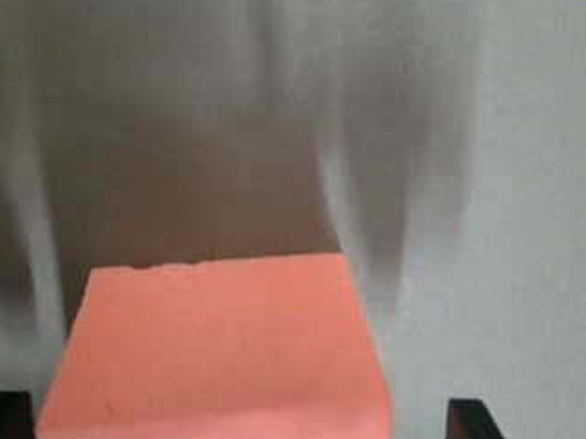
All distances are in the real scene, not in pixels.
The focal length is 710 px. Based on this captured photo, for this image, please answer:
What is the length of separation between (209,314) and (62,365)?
3.1 cm

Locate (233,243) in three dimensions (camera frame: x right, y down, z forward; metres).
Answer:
(-0.015, 0.006, 0.171)

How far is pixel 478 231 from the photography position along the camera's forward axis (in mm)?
177

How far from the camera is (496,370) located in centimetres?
19.4

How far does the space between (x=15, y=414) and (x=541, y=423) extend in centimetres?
14.1

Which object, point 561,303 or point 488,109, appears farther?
point 561,303

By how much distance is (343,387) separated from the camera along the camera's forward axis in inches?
4.84

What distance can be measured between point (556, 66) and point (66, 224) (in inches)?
4.74

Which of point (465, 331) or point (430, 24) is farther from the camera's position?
point (465, 331)

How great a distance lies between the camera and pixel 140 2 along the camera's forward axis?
0.147m

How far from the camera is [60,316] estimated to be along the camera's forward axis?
17.4 cm

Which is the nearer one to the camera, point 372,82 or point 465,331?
point 372,82

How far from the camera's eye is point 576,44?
161 mm

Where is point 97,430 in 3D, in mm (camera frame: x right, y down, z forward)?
(-32, 34, 115)

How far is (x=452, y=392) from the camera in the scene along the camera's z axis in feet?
0.642

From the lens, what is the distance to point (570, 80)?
0.539 feet

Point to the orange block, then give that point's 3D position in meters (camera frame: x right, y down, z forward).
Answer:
[218, 425], at (-0.012, 0.034, 0.118)

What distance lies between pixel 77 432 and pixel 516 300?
0.118 meters
